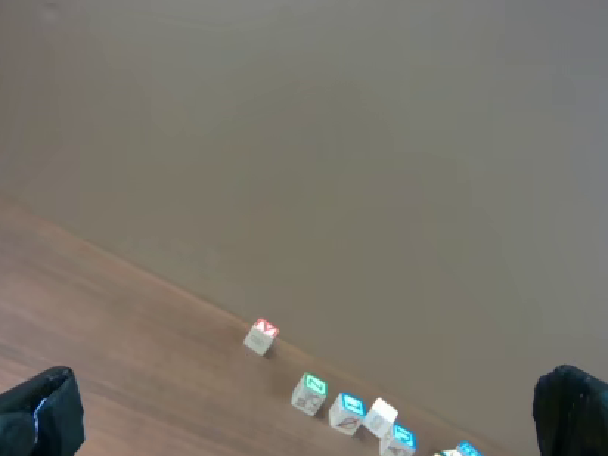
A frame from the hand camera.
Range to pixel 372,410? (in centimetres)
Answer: About 57.8 centimetres
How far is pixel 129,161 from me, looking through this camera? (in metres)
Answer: About 0.619 metres
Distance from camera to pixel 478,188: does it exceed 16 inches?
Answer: Yes
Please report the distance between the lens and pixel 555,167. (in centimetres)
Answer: About 60.8 centimetres
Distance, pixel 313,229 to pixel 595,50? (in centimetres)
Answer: About 41.3 centimetres
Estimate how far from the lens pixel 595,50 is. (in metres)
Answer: About 0.569 metres
